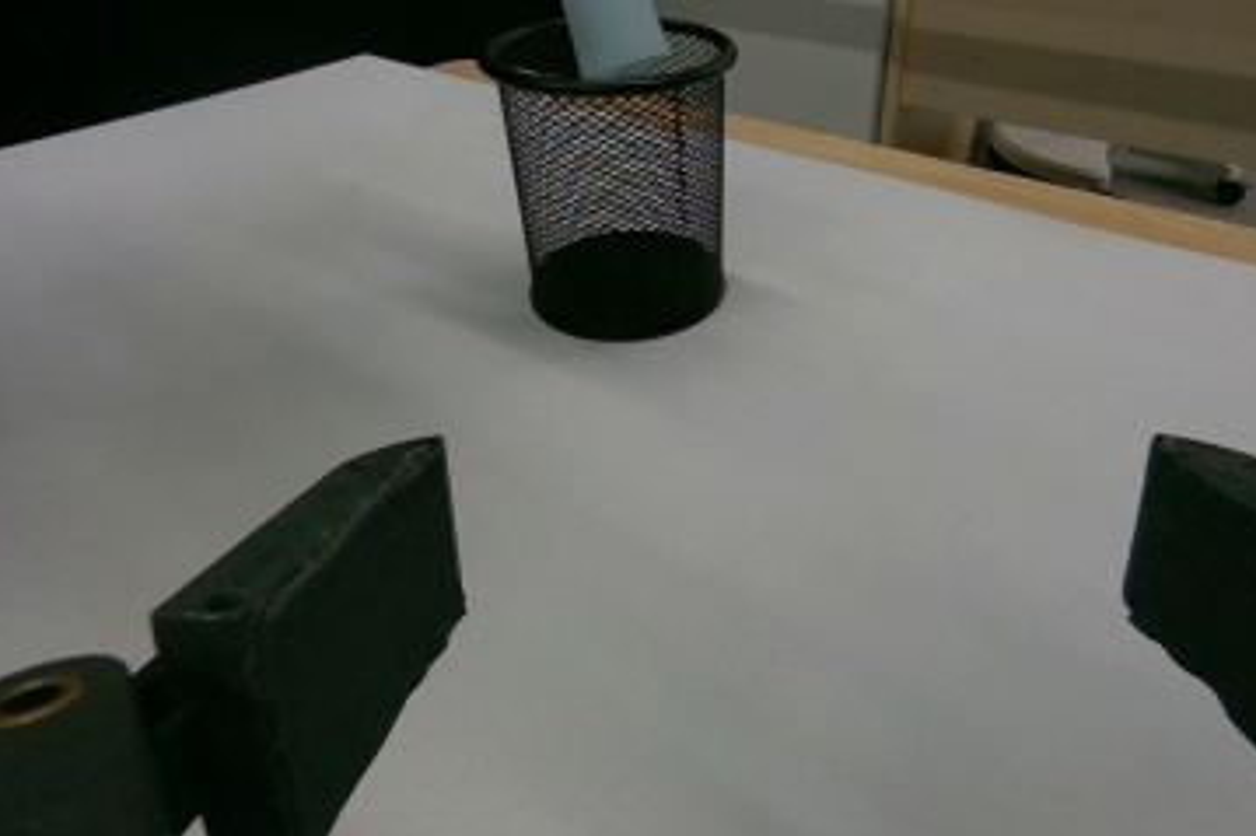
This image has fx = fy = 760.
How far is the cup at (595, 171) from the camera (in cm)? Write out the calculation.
Real size ~ 7.6 cm
Edge pixels: (512, 171), (722, 171)
Size in pixels = 722 - 512 = 210 px
Depth = focal length * real size / size in pixels = 760 * 7.6 / 210 = 27.5 cm
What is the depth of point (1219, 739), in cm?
17.2
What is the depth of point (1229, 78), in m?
1.156
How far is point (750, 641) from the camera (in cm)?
19.3
